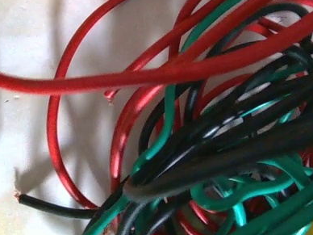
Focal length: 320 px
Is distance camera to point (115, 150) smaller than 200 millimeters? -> yes
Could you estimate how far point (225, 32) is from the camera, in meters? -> That's 0.073 meters.
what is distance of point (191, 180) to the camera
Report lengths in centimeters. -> Approximately 6.6 centimeters.
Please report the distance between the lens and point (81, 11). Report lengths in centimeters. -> It's 11.1 centimeters away.
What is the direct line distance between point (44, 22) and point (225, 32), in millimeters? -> roughly 67 millimeters
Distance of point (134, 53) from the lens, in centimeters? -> Somewhere near 11.7 centimeters.
